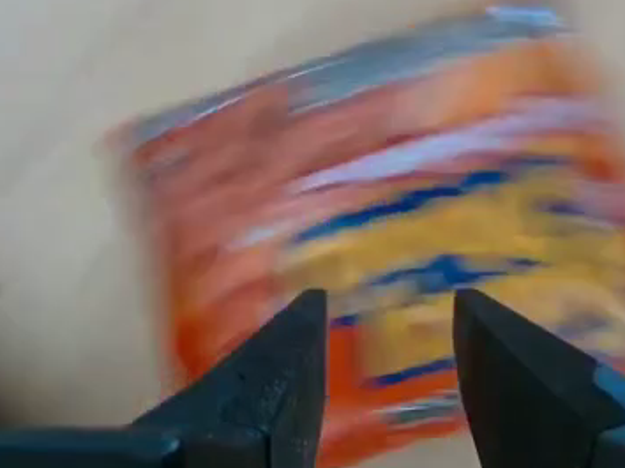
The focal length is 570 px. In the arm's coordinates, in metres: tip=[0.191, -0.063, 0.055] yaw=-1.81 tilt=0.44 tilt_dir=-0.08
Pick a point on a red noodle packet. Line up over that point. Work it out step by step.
Red noodle packet: at (410, 294)
Spot straight below the gripper: (386, 299)
Error right in the picture ≈ 0.005 m
Error up in the picture ≈ 0.001 m
Picture right, in the arm's axes = (cos(yaw), sin(yaw)) = (cos(-1.81), sin(-1.81)) = (-0.237, -0.972)
Picture up, in the arm's axes = (-sin(yaw), cos(yaw)) = (0.972, -0.237)
Move = error right * picture right + error up * picture up = 0.005 * (-0.237, -0.972) + 0.001 * (0.972, -0.237) = (0.000, -0.005) m
Target = tip + move = (0.191, -0.063) + (0.000, -0.005) = (0.191, -0.068) m
Length of the move = sqrt(0.000^2 + (-0.005)^2) = 0.005 m
Lined up before the move (within 0.02 m)? 0.005 < 0.02, so yes
